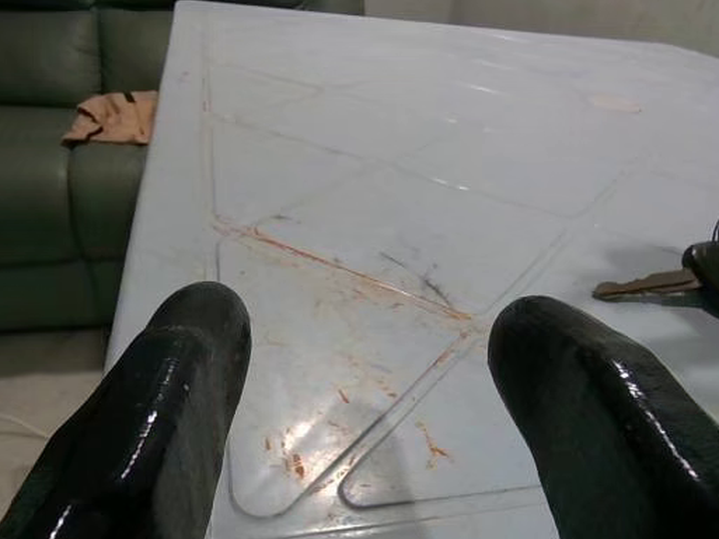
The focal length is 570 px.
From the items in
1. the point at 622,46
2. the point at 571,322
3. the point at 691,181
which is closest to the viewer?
the point at 571,322

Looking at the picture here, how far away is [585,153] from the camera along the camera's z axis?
0.41 m

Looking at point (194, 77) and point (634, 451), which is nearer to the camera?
point (634, 451)

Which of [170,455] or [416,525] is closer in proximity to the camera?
[170,455]

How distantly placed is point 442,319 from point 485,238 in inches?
2.93

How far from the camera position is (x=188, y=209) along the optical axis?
0.877 ft

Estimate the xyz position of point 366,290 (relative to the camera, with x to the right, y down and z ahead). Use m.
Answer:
(0.002, 0.008, 0.229)

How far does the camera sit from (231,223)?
10.25 inches

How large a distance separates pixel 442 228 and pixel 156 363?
0.22 m

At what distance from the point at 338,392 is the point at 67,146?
0.94 meters

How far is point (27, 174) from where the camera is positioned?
888 millimetres

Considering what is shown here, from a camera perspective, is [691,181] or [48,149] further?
[48,149]

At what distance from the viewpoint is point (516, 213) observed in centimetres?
30.8

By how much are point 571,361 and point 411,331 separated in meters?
0.13

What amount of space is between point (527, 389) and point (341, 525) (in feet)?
0.24

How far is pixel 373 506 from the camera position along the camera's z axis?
0.15 metres

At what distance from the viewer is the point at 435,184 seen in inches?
12.91

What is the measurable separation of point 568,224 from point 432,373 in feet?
0.49

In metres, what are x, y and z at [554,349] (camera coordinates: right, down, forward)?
(0.029, 0.012, 0.087)

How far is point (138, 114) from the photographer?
3.448ft

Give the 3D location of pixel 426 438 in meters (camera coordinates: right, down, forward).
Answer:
(0.020, 0.050, 0.170)

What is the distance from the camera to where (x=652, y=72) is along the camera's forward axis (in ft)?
2.32

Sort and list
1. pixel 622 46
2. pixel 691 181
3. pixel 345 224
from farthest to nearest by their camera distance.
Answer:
pixel 622 46, pixel 691 181, pixel 345 224
